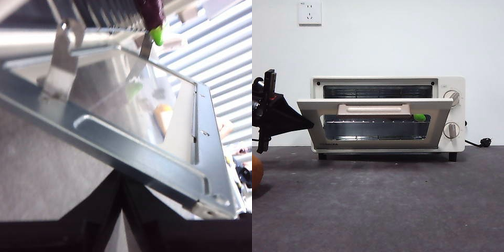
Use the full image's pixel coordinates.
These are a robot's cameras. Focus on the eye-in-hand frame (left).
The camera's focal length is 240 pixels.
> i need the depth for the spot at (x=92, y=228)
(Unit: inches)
2.5in.
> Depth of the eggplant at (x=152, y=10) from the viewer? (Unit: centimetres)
29.1cm.
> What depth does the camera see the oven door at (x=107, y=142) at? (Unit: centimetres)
11.5cm.
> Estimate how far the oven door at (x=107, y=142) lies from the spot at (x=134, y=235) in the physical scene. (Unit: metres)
0.044m.
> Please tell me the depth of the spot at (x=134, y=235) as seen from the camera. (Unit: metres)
0.088m.
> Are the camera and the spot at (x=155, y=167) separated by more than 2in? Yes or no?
Yes.
